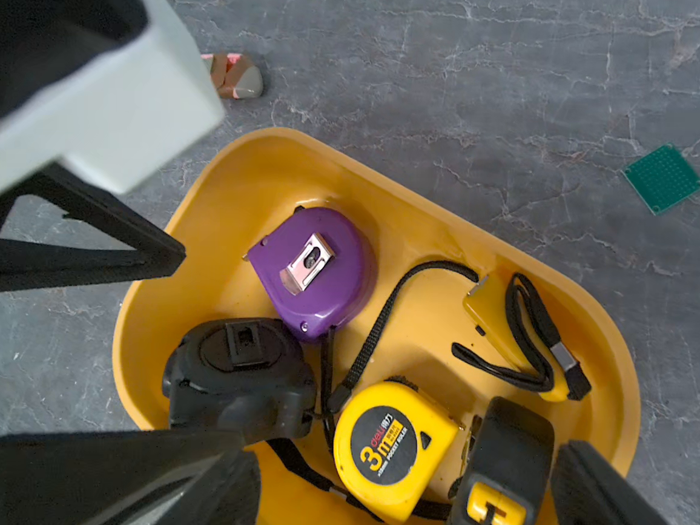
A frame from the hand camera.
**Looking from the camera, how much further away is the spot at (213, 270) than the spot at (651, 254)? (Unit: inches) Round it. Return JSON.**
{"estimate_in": 3}

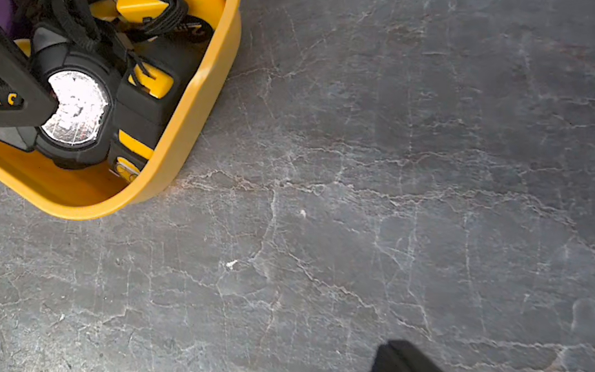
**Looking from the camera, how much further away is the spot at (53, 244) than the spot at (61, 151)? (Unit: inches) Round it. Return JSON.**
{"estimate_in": 2}

